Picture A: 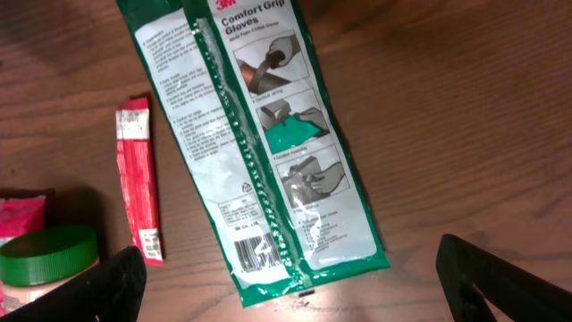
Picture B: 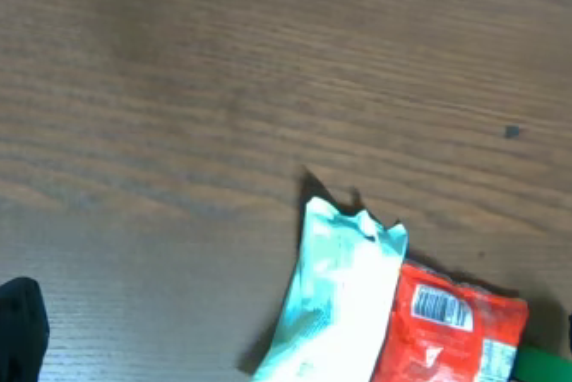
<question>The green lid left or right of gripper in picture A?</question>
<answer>Left</answer>
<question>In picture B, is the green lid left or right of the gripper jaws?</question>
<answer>Right</answer>
